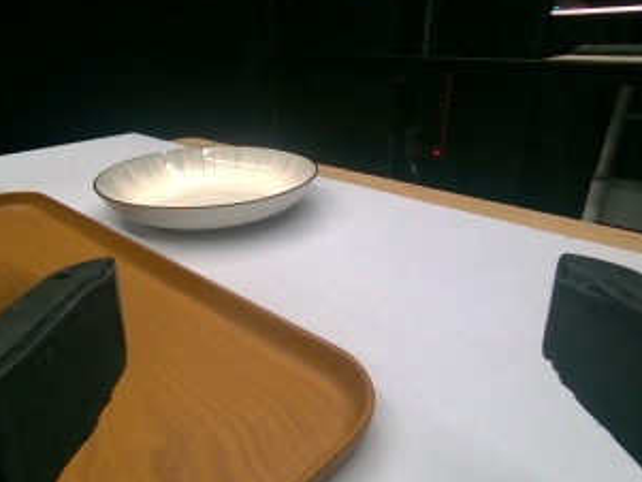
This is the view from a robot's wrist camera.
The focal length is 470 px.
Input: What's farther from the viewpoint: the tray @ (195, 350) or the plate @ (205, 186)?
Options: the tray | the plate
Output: the plate
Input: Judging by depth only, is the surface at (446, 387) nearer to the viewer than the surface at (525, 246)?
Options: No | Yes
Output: Yes
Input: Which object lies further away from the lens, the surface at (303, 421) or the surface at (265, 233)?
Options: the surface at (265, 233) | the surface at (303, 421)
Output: the surface at (265, 233)
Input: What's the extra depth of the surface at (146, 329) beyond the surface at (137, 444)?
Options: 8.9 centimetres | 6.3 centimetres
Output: 6.3 centimetres
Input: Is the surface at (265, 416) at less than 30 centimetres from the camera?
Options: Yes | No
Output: Yes
